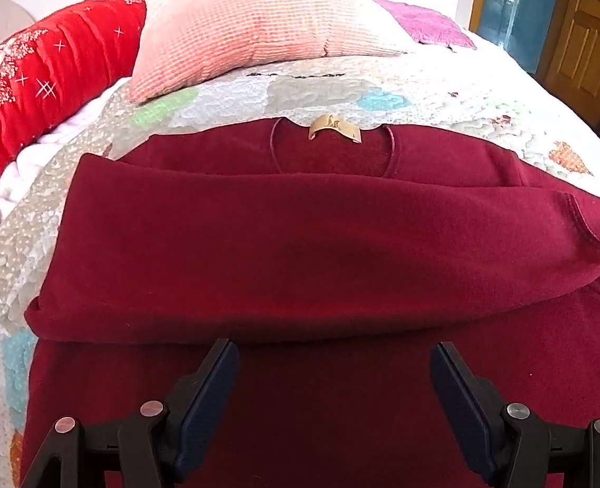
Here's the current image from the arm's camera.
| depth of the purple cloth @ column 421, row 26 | 54.8 centimeters |
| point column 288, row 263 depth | 16.7 centimeters |
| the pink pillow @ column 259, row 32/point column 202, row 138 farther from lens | the pink pillow @ column 259, row 32 |
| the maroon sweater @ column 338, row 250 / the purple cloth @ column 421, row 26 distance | 64.9 centimeters |
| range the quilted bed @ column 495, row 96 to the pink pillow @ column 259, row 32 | 31.8 centimeters |
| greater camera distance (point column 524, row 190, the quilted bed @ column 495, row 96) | the quilted bed @ column 495, row 96 |
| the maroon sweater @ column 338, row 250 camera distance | 17.2 centimeters |
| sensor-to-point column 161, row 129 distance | 30.9 centimeters |
